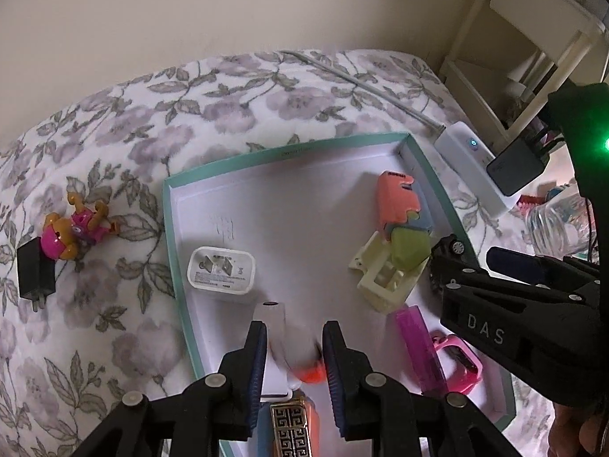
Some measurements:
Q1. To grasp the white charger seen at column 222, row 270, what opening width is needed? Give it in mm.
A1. 28

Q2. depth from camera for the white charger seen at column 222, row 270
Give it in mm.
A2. 164

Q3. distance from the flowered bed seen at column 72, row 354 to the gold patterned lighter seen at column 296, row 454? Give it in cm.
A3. 20.7

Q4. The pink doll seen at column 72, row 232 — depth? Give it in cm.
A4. 18.7

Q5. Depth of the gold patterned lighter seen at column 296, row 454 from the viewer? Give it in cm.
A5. 13.3

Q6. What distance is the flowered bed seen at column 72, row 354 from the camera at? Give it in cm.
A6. 17.5

